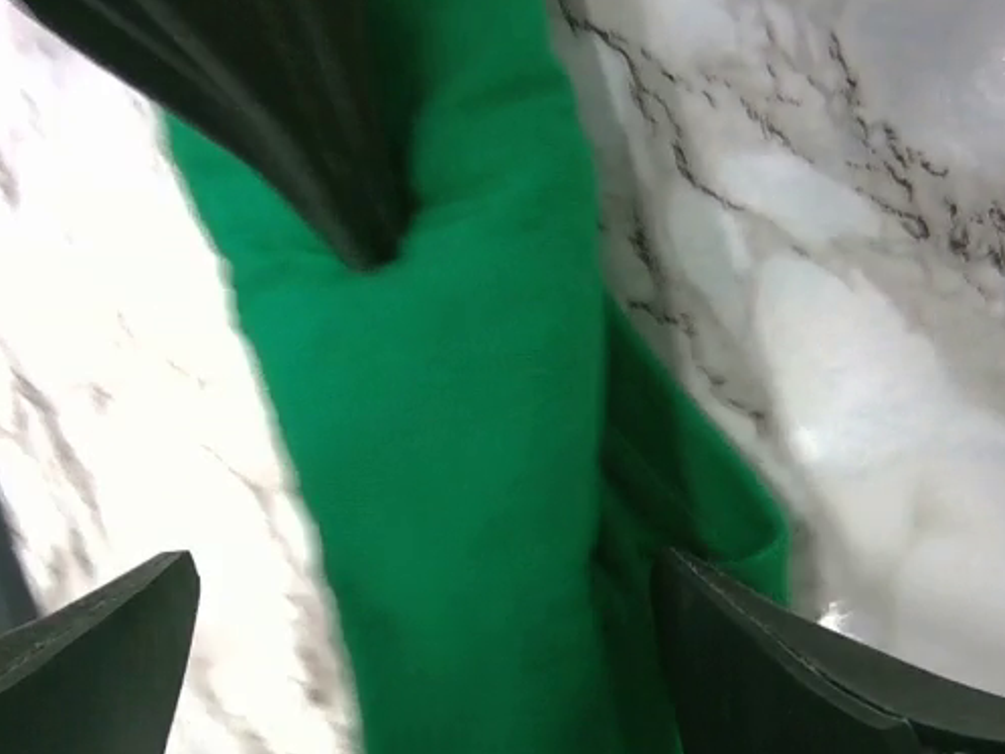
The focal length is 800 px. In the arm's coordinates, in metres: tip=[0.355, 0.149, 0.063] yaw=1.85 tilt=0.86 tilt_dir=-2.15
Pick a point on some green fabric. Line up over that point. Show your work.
Green fabric: at (500, 457)
Where the gripper would land: (422, 572)
Gap right in the picture ≈ 0.016 m
Gap up in the picture ≈ 0.024 m
Picture right, in the arm's axes = (cos(yaw), sin(yaw)) = (cos(1.85), sin(1.85)) = (-0.276, 0.961)
Picture up, in the arm's axes = (-sin(yaw), cos(yaw)) = (-0.961, -0.276)
Move = gap right × picture right + gap up × picture up = 0.016 × (-0.276, 0.961) + 0.024 × (-0.961, -0.276) = (-0.027, 0.009) m
Goal = tip + move = (0.355, 0.149) + (-0.027, 0.009) = (0.328, 0.158) m
Distance to move = √((-0.027)² + 0.009²) = 0.028 m
Lined up before the move (within 0.02 m)? 0.028 ≥ 0.02, so no
